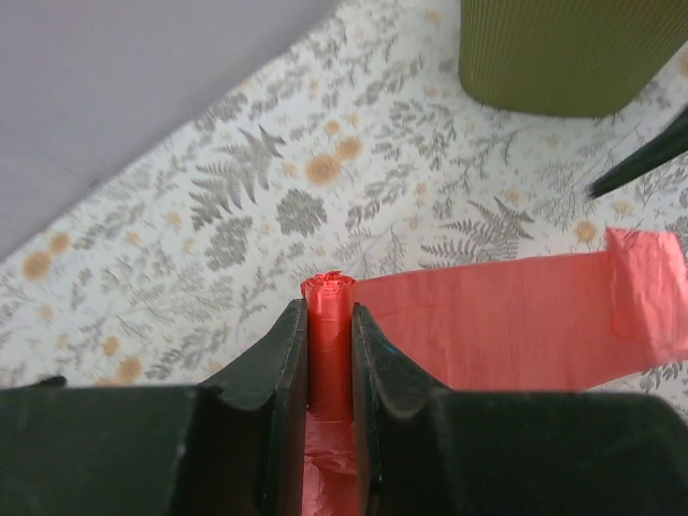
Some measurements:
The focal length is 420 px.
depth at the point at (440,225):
45.6 cm
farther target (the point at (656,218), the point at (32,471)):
the point at (656,218)
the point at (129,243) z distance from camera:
52.1 cm
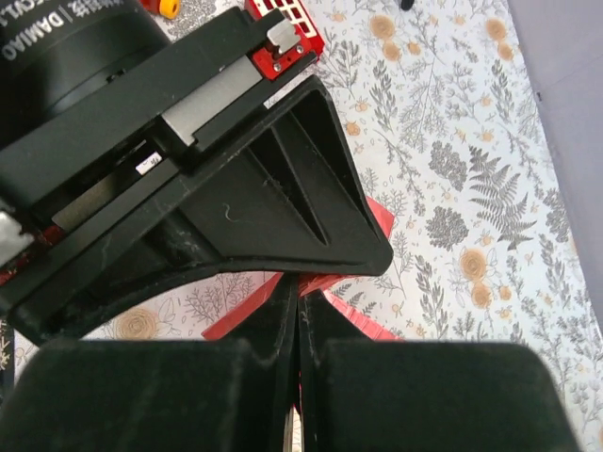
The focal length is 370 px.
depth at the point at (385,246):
14.9 cm
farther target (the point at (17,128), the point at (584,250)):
the point at (584,250)
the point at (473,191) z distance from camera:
50.9 cm
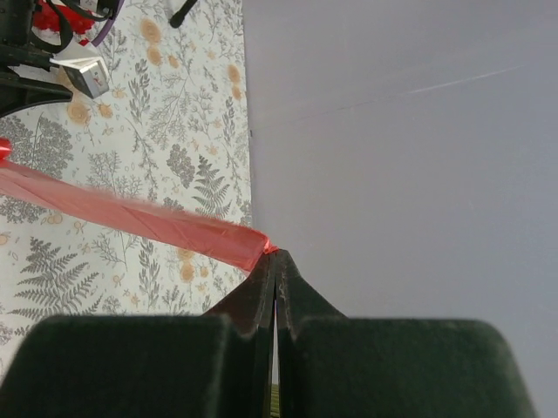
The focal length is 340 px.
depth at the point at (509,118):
50.4 cm
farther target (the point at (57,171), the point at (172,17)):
the point at (172,17)
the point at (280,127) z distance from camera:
71.3 cm
